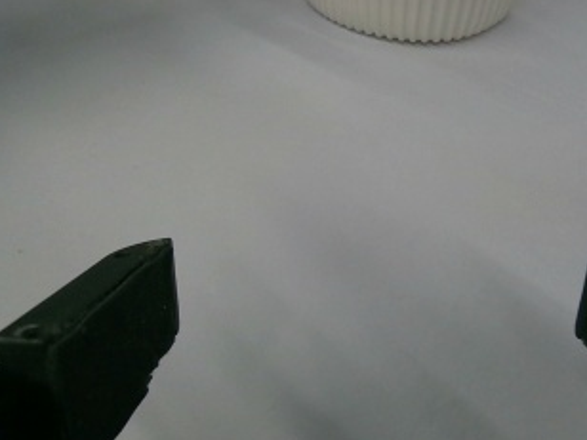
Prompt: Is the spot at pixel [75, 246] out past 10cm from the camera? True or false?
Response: True

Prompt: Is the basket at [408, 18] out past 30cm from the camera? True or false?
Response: False

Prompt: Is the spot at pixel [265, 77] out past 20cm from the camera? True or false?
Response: True

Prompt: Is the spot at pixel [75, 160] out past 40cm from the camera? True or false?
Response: False

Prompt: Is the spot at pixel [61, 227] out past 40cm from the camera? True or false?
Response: False

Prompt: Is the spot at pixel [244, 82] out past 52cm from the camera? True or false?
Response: False

